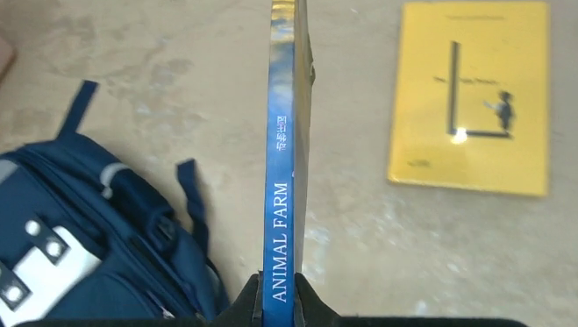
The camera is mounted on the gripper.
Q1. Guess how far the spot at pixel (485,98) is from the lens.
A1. approx. 40 cm

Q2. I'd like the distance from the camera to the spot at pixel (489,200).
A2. approx. 39 cm

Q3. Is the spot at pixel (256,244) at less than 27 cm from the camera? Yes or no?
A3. no

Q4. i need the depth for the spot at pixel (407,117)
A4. approx. 41 cm

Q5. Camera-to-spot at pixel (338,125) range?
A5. approx. 44 cm

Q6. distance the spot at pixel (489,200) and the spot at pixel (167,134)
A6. approx. 38 cm

